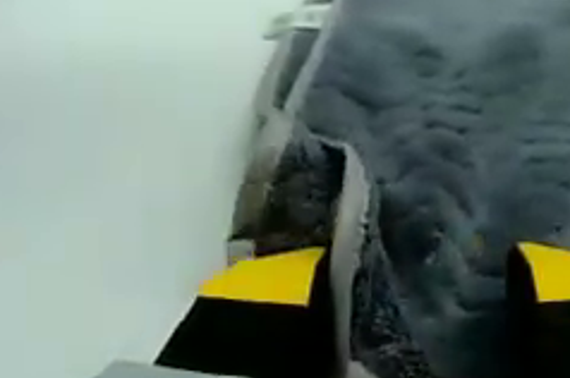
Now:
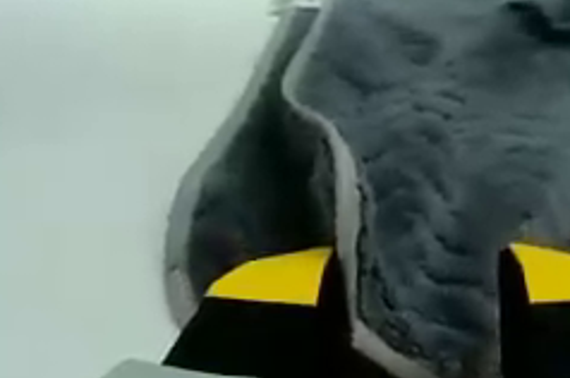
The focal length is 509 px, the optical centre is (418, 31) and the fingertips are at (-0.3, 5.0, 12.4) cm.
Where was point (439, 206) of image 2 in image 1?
[464, 225]
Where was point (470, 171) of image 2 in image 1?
[493, 185]
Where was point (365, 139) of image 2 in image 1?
[380, 160]
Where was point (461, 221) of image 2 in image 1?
[488, 240]
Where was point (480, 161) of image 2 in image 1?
[502, 174]
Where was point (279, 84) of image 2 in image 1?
[282, 108]
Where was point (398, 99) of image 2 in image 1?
[410, 116]
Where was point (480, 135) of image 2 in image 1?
[499, 147]
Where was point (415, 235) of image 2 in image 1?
[442, 258]
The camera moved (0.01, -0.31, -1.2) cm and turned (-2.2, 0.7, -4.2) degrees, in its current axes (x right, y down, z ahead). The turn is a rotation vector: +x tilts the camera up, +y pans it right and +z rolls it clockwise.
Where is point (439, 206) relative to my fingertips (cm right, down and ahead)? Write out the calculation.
In image 1: (464, 225)
Lens distortion: small
Without the rotation = (464, 225) rotated by (2.2, -0.7, 4.2) degrees = (444, 205)
Shift in x = 444 - 439 = 5 px, too small to triangulate
Estimated depth ≈ 17.2 cm
Right of the camera ≈ 0.7 cm
Down from the camera ≈ 6.2 cm
Offset = (right, down, depth) - fingertips = (0.7, 6.2, 17.2) - (-0.3, 5.0, 12.4) = (1.0, 1.2, 4.8) cm
Would closing now pinch that exact spot? no
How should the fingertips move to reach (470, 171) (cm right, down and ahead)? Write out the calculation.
In image 1: (493, 185)
Lens distortion: small
Without the rotation = (493, 185) rotated by (2.2, -0.7, 4.2) degrees = (475, 168)
Shift in x = 475 - 470 = 5 px, too small to triangulate
Estimated depth ≈ 19.2 cm
Right of the camera = (x - centre x) * depth / focal length = (470 - 418) * 19.2 / 509 = 2.0 cm
Down from the camera = (y - centre y) * depth / focal length = (171 - 31) * 19.2 / 509 = 5.3 cm
Offset = (right, down, depth) - fingertips = (2.0, 5.3, 19.2) - (-0.3, 5.0, 12.4) = (2.3, 0.3, 6.8) cm
Would closing now pinch that exact spot? no
